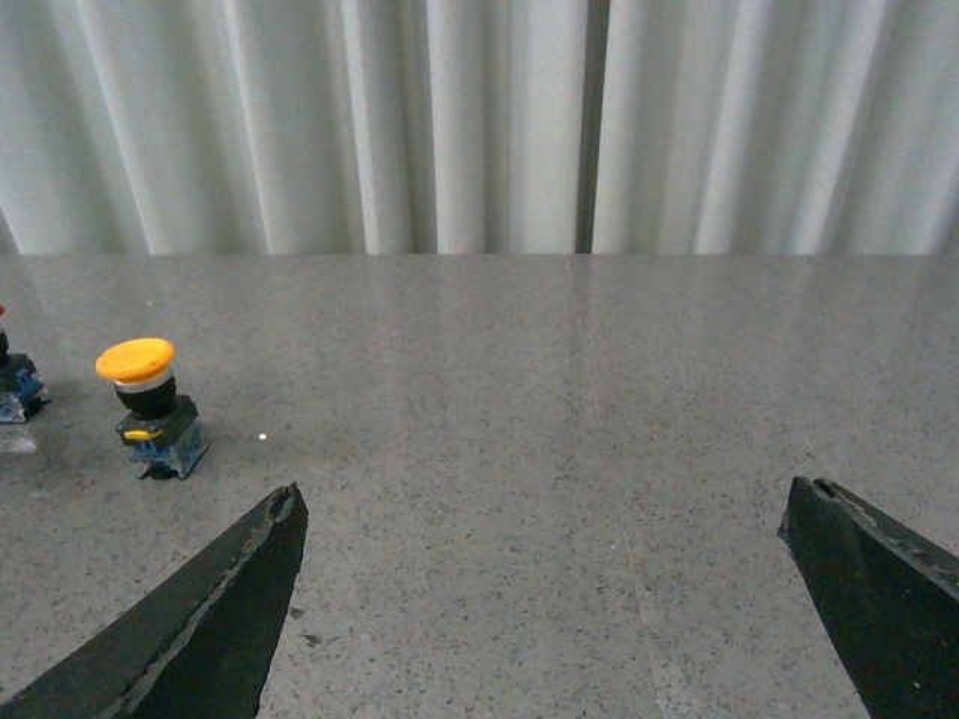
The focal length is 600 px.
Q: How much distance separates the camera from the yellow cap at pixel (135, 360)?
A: 31.3 centimeters
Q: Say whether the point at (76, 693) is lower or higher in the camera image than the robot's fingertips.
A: Lower
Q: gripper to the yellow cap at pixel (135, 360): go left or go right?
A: Left
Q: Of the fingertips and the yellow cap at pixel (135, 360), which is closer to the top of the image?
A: The yellow cap at pixel (135, 360)
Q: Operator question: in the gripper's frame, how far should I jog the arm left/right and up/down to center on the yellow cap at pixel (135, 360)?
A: 19.1 centimeters left, then 8.4 centimeters down
